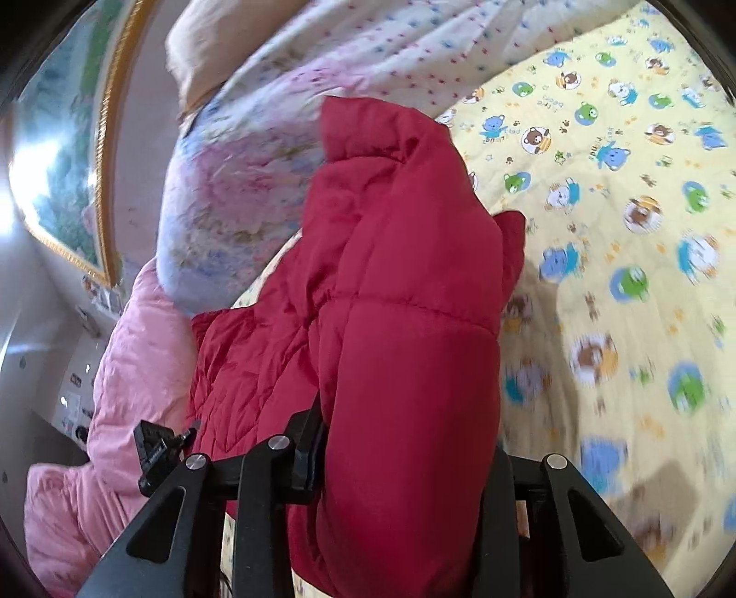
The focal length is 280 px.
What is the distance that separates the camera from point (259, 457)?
7.1 cm

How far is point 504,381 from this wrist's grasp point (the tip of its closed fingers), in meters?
0.096

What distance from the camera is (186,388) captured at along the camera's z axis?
26.39 inches

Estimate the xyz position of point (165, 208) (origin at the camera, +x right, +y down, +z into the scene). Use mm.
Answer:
(-470, -242, 483)

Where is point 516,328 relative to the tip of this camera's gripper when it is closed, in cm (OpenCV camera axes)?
(9.7, -2.7, 4.8)

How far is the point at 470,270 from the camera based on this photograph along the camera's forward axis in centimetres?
8.5

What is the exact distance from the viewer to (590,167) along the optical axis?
0.148m

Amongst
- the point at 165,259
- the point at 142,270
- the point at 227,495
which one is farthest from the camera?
the point at 142,270

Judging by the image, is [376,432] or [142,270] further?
[142,270]

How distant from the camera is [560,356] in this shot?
0.143 meters

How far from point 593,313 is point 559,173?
0.122 m

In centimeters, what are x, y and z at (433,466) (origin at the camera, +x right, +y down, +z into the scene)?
(1.5, 3.8, 6.4)

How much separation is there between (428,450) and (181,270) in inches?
29.67

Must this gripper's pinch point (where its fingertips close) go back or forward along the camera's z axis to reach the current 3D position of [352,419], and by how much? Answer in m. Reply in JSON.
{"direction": "back", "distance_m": 0.053}

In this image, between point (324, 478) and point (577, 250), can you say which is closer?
point (324, 478)

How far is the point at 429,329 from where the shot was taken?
0.078m

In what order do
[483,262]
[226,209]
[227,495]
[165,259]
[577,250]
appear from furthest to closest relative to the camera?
[165,259] > [226,209] > [577,250] > [483,262] > [227,495]

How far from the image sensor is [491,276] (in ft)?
0.286

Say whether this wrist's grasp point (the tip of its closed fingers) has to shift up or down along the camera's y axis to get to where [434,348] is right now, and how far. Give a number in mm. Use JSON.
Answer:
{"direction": "up", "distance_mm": 27}

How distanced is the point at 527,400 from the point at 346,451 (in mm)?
129

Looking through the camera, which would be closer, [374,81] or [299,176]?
[374,81]

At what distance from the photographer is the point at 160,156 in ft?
1.765

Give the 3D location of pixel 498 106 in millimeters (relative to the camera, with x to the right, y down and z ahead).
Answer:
(133, -220, 219)

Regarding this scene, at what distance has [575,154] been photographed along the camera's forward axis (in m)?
0.159

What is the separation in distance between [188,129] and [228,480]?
1.722ft

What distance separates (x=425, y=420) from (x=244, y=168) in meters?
0.456

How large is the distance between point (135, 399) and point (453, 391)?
86.6 centimetres
